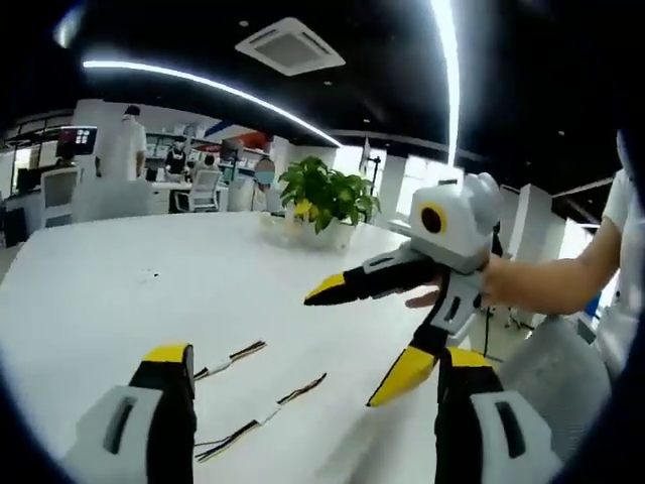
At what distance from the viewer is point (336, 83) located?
2.801 metres

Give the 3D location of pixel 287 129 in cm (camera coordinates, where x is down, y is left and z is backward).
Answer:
(-350.6, 94.7, -540.3)

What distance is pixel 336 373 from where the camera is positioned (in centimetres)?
24.1

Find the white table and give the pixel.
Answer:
(91,292)

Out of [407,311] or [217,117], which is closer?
[407,311]

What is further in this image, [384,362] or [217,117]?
[217,117]

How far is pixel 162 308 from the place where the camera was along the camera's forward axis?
0.859 ft

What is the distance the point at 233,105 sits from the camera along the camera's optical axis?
410.3 centimetres

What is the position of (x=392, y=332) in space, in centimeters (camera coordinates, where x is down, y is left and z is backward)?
(14.9, -13.2, -35.5)

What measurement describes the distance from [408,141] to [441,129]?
1.008 metres

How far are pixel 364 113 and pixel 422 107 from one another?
51.87 inches

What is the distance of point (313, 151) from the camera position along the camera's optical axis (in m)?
6.031

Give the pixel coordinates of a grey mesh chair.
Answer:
(551, 363)

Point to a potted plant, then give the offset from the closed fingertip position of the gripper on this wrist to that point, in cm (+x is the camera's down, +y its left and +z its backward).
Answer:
[323,202], offset (-21.2, -1.1, -57.1)

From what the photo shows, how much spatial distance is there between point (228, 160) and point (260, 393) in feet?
13.903

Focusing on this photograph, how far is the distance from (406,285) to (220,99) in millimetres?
5672

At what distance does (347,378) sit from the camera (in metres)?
0.235

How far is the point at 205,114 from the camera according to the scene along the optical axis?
4.353 meters

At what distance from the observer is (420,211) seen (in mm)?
166

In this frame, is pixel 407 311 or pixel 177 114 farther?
pixel 177 114
